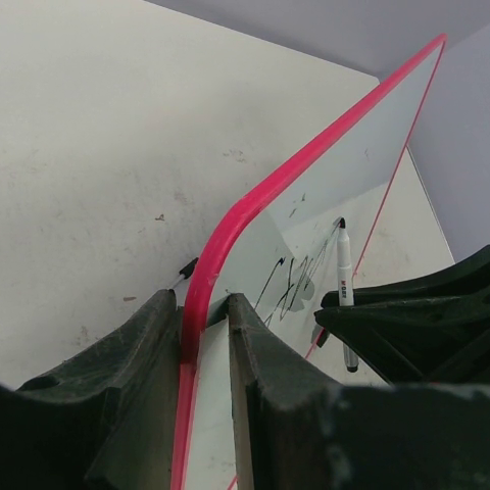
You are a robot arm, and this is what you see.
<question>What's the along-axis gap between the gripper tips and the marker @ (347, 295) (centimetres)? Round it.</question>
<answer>around 10 cm</answer>
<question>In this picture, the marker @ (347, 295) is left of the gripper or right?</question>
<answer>right</answer>
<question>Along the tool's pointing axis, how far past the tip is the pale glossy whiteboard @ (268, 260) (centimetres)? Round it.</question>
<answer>around 2 cm</answer>
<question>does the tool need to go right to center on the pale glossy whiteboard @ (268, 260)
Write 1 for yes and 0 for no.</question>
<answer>1</answer>
